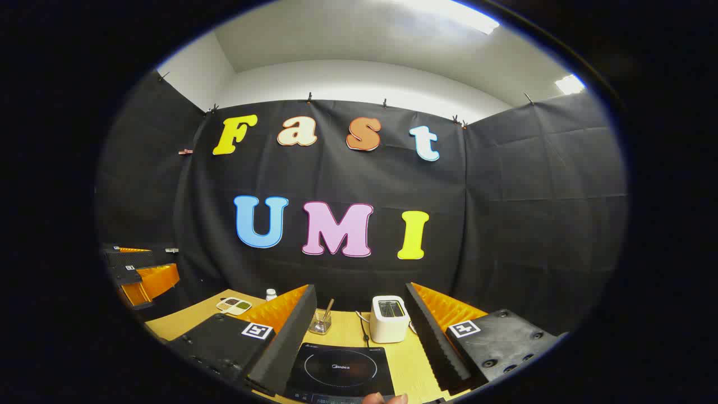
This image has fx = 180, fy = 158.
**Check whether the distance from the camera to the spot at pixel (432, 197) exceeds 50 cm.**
yep

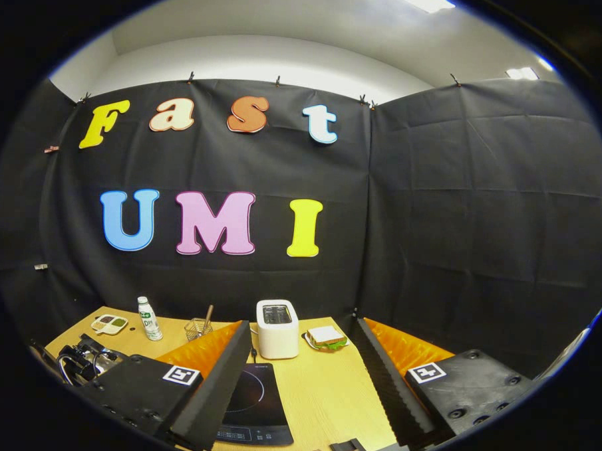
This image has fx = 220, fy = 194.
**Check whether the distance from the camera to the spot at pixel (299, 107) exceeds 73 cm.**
yep

